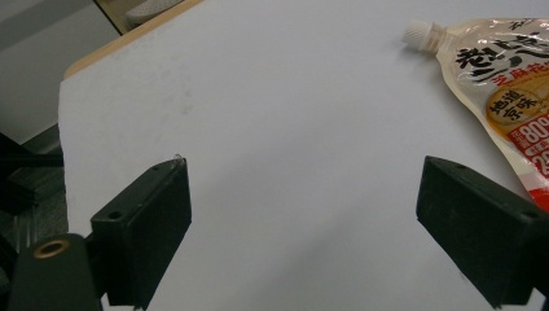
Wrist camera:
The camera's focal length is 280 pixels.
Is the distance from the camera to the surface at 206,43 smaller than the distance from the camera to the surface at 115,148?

No

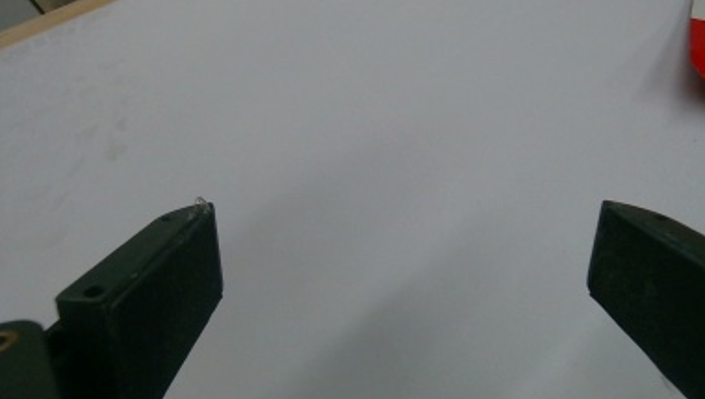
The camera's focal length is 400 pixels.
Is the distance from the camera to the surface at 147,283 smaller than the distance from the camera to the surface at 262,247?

Yes

